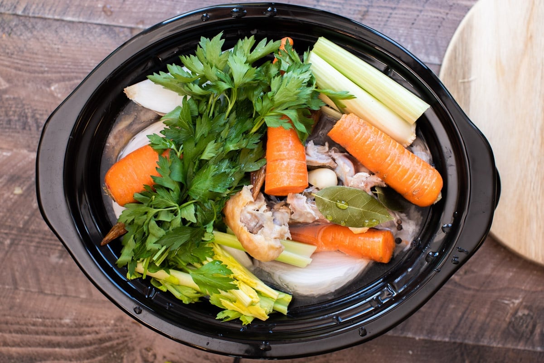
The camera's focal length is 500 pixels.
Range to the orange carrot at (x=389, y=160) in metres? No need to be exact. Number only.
0.40
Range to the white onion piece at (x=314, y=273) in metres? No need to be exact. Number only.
0.42
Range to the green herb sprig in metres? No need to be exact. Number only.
0.37
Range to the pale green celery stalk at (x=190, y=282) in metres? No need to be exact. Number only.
0.40
